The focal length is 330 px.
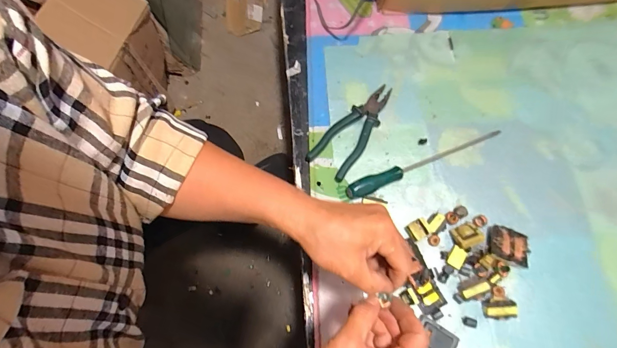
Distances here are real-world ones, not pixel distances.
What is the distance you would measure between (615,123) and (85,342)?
796 millimetres

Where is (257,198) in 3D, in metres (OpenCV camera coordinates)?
(-0.049, 0.023, 0.312)

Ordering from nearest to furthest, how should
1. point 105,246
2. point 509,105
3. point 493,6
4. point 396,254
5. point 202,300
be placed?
point 105,246 → point 396,254 → point 509,105 → point 493,6 → point 202,300

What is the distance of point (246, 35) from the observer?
1.023m

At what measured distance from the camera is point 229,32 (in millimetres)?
1017

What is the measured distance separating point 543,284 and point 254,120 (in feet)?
2.431

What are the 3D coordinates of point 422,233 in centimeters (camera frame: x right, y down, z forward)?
(17.2, 9.0, 50.0)

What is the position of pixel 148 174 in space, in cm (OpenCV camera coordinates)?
(-15.0, 0.0, 30.6)

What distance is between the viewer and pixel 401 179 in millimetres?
550

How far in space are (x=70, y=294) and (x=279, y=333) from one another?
58.7cm

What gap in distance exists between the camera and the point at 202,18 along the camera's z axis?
1.053 m

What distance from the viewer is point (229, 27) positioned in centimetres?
102.3

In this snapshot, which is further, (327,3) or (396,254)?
(327,3)

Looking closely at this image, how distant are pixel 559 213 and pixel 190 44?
101.7 cm

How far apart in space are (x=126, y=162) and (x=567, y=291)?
60.5 cm

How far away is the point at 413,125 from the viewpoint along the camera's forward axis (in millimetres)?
585

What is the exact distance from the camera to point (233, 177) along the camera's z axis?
0.324 metres

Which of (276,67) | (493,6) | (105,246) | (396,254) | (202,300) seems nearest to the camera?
(105,246)

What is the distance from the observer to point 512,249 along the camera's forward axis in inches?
19.24

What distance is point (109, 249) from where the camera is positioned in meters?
0.264

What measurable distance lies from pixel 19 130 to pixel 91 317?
14.2 cm

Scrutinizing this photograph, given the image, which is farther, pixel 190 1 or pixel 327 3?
pixel 190 1

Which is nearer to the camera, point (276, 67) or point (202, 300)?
point (202, 300)
